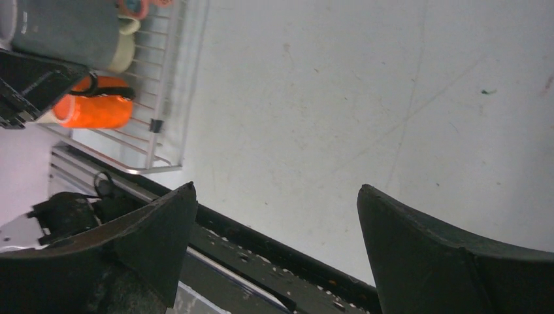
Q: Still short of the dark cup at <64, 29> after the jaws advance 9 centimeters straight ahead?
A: yep
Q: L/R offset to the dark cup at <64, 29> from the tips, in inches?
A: left by 8.8 inches
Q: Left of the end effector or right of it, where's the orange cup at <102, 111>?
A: left
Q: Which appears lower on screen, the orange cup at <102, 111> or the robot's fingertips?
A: the robot's fingertips
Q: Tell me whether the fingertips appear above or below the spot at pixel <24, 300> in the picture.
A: above
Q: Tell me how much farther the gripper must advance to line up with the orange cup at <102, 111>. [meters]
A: 0.245 meters
